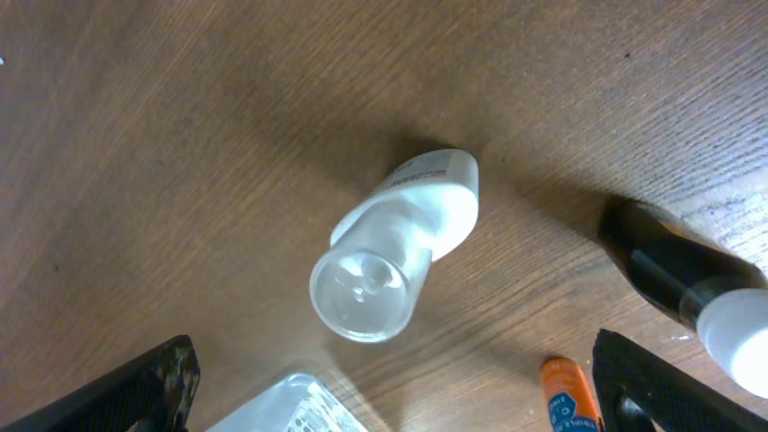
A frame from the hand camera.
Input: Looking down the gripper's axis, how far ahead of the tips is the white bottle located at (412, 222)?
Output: 44 mm or so.
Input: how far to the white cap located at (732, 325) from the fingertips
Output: The fingertips are 117 mm from the white cap located at (732, 325).
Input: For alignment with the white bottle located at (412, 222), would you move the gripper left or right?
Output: From what I can see, right.
